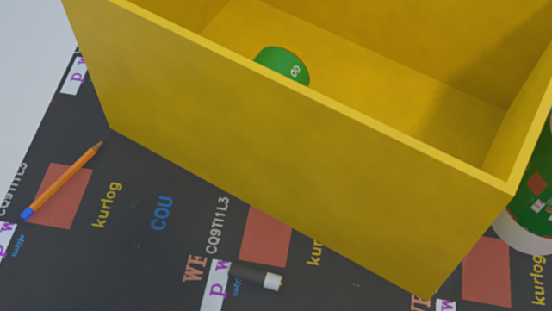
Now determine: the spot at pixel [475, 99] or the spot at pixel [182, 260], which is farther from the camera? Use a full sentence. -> Between the spot at pixel [475, 99] and the spot at pixel [182, 260], the object deeper in the scene is the spot at pixel [475, 99].
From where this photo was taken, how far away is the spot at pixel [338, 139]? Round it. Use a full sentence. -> The range from the camera to the spot at pixel [338, 139] is 42 cm.
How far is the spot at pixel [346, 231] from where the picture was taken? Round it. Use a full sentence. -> From where the picture was taken, the spot at pixel [346, 231] is about 53 cm away.
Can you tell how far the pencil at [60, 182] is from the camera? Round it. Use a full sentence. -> Measured from the camera, the pencil at [60, 182] is 60 cm away.
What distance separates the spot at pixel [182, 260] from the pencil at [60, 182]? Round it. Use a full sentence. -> The distance from the spot at pixel [182, 260] to the pencil at [60, 182] is 15 cm.
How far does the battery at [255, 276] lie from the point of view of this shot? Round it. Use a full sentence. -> From the viewpoint of this photo, the battery at [255, 276] is 55 cm away.
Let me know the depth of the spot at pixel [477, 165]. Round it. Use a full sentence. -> The spot at pixel [477, 165] lies at roughly 63 cm from the camera.
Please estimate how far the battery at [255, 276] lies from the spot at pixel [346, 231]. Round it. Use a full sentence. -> Measured in 3D, the distance from the battery at [255, 276] to the spot at pixel [346, 231] is 10 cm.
